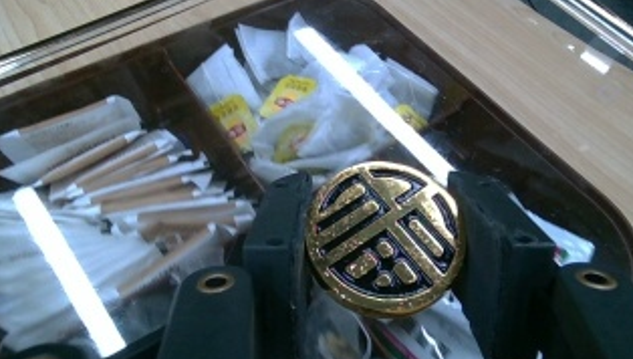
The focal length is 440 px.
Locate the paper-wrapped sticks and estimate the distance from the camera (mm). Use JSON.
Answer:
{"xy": [105, 196], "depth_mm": 218}

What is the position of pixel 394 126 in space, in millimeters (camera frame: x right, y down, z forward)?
(44, -30, 244)

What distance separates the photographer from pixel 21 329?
17.5 cm

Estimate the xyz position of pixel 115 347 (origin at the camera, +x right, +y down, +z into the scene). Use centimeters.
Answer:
(-7.6, 6.4, 17.1)

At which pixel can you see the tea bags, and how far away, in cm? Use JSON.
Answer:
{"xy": [319, 115], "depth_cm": 23.7}

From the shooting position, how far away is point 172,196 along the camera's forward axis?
0.702 feet

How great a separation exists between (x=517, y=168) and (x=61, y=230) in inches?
8.85

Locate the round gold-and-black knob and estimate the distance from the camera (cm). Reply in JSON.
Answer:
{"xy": [384, 238], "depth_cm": 8.9}

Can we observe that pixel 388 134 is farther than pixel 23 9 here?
No

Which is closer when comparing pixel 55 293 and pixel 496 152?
pixel 55 293

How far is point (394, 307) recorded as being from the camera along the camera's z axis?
0.082 meters

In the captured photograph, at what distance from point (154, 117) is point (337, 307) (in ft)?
0.570

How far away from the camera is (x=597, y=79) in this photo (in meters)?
0.331

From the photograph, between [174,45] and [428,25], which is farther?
[428,25]

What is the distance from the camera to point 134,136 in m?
0.240

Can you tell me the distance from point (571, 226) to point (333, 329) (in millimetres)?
138

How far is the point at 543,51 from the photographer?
349 mm

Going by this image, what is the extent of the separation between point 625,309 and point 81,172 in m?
0.240

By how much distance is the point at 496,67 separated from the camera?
0.336 meters

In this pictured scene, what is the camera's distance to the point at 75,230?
0.197 metres
